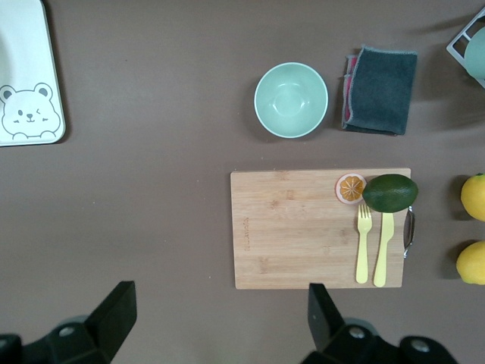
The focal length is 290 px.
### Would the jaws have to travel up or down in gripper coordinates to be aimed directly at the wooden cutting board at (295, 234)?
down

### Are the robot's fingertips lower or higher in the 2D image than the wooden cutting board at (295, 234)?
lower

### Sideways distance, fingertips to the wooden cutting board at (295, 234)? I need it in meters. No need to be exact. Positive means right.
+0.11

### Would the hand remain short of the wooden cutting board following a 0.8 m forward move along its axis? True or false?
false

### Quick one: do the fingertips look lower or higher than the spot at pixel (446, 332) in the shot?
higher

